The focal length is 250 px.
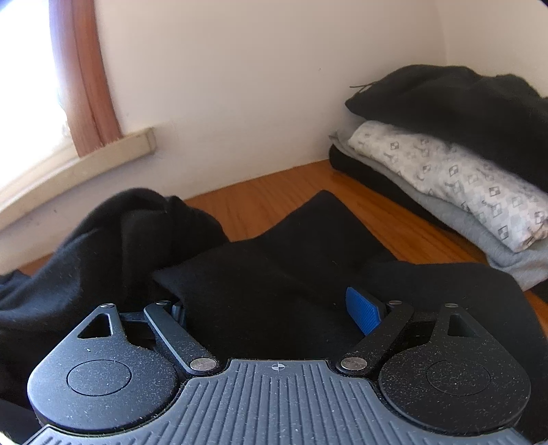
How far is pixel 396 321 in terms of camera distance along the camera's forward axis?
2.94 inches

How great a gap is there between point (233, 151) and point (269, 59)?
134mm

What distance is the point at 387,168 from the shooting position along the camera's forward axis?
241 millimetres

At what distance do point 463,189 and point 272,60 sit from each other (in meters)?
0.269

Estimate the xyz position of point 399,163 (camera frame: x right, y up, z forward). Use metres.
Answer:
(0.118, 0.072, 0.226)

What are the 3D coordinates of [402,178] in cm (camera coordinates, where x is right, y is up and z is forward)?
(12.0, 5.6, 22.6)

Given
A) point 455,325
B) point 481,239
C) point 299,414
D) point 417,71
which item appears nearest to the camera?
point 299,414

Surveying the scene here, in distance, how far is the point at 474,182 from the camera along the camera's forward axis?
6.08 inches

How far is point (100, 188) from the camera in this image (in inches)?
10.66

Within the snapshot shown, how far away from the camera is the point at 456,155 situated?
0.594 feet

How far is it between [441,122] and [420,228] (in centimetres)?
10.8

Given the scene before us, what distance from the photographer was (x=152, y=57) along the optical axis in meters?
0.223

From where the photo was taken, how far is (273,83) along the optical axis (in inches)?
11.41

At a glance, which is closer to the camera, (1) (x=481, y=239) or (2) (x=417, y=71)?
(1) (x=481, y=239)

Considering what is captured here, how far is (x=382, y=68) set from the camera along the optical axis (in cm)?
32.4

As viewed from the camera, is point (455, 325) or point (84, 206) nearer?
point (455, 325)

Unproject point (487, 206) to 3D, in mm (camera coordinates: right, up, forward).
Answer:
(152, 21, 141)

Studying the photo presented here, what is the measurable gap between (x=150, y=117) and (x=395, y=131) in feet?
0.934

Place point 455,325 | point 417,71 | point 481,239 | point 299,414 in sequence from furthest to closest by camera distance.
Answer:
point 417,71 > point 481,239 > point 455,325 > point 299,414

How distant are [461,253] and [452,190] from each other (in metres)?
0.052

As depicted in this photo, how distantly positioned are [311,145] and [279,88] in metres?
0.095

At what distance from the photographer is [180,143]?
0.287 meters

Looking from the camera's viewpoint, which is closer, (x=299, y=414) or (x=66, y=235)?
(x=299, y=414)
